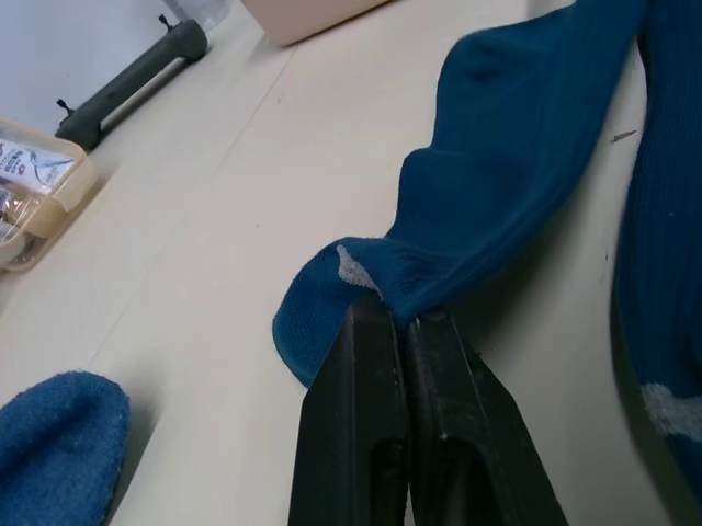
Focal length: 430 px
Input: The spot at column 43, row 393 vs the spot at column 684, row 339: how much deeper into the scene is the first? Write numbers in words.
Output: eight centimetres
Input: The spot at column 624, row 260 vs the spot at column 407, row 377: how much deeper into the scene is the first? Write numbers in words.
Output: four centimetres
Input: The spot at column 531, row 282 vs the spot at column 394, row 335: how much deeper into the scene is the first? Write numbers in words.
Output: five centimetres
Input: Would the spot at column 30, row 258 be more than 54 centimetres from the camera in this shot? (Y/N)
Output: N
Input: How far is the spot at column 30, row 258 away from the spot at column 394, row 335? Write numbers in words.
Output: forty-two centimetres
Input: Can you estimate how far the spot at column 43, row 393 is from the spot at column 684, row 339? Write numbers in words.
Output: twenty centimetres
Input: Any idea how far the spot at column 407, row 377 is from the spot at column 531, row 282? Write numbers in words.
Output: six centimetres
